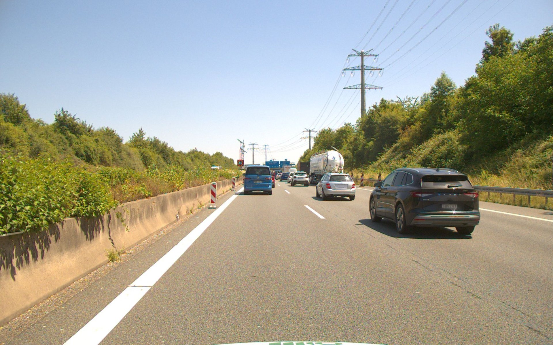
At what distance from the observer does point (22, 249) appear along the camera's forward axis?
5.21 m

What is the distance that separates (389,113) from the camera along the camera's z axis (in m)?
75.6

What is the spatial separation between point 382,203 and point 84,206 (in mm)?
8874

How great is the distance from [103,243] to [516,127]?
33369 millimetres

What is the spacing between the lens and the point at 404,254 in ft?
28.4

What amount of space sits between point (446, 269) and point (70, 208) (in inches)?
222

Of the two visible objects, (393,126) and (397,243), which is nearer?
(397,243)

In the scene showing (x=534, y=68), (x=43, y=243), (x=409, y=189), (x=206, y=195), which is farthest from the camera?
(x=534, y=68)

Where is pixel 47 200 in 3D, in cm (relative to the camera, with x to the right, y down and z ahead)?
(-266, 33, 529)

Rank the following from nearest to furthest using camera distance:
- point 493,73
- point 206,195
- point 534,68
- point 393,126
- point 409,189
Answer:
point 409,189
point 206,195
point 534,68
point 493,73
point 393,126

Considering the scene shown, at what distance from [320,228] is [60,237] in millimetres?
7382

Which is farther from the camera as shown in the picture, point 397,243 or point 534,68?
point 534,68

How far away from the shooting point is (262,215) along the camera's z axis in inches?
631

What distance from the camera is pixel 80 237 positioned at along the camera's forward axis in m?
6.83

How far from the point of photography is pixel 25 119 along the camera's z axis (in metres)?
59.0

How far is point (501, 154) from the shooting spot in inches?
1370

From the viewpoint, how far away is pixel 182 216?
14730 mm

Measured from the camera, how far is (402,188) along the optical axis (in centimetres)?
1159

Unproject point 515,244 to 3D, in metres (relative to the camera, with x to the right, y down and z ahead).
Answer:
(4.98, 1.51, 9.87)

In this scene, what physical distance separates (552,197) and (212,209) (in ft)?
50.8

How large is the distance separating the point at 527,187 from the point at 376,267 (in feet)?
62.9

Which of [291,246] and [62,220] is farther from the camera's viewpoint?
[291,246]

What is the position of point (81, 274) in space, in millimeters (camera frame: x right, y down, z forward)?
(-2752, 1377, 6421)
